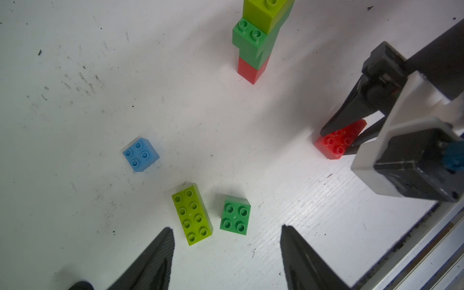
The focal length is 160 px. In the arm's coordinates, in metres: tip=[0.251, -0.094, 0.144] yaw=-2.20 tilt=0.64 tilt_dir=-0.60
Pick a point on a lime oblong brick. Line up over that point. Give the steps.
Lime oblong brick: at (192, 214)
Where the gripper would land: (232, 203)
Error right in the picture ≈ -0.052 m
Error up in the picture ≈ -0.015 m
Picture right, in the arm's axes = (cos(yaw), sin(yaw)) = (cos(-2.20), sin(-2.20)) = (-0.589, -0.808)
Picture up, in the arm's axes = (-sin(yaw), cos(yaw)) = (0.808, -0.589)
Move = error right · picture right + error up · picture up = -0.052 · (-0.589, -0.808) + (-0.015) · (0.808, -0.589) = (0.019, 0.051) m
New position = tip + move = (0.251, -0.094) + (0.019, 0.051) = (0.270, -0.043) m
Distance to move = √(0.019² + 0.051²) = 0.054 m
Lined up to begin with (within 0.02 m)? 0.054 ≥ 0.02, so no
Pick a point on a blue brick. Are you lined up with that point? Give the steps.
Blue brick: at (140, 154)
Where the gripper would land: (232, 203)
Error right in the picture ≈ -0.124 m
Error up in the picture ≈ 0.057 m
Picture right, in the arm's axes = (cos(yaw), sin(yaw)) = (cos(-2.20), sin(-2.20)) = (-0.589, -0.808)
Picture up, in the arm's axes = (-sin(yaw), cos(yaw)) = (0.808, -0.589)
Move = error right · picture right + error up · picture up = -0.124 · (-0.589, -0.808) + 0.057 · (0.808, -0.589) = (0.119, 0.067) m
New position = tip + move = (0.251, -0.094) + (0.119, 0.067) = (0.370, -0.027) m
Distance to move = √(0.119² + 0.067²) = 0.137 m
Lined up (within 0.02 m)? 0.137 ≥ 0.02, so no
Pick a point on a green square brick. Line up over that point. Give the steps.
Green square brick: at (235, 216)
Where the gripper would land: (232, 203)
Error right in the picture ≈ 0.004 m
Error up in the picture ≈ -0.014 m
Picture right, in the arm's axes = (cos(yaw), sin(yaw)) = (cos(-2.20), sin(-2.20)) = (-0.589, -0.808)
Picture up, in the arm's axes = (-sin(yaw), cos(yaw)) = (0.808, -0.589)
Move = error right · picture right + error up · picture up = 0.004 · (-0.589, -0.808) + (-0.014) · (0.808, -0.589) = (-0.014, 0.005) m
New position = tip + move = (0.251, -0.094) + (-0.014, 0.005) = (0.237, -0.089) m
Distance to move = √((-0.014)² + 0.005²) = 0.015 m
Lined up to begin with (within 0.02 m)? 0.015 < 0.02, so yes
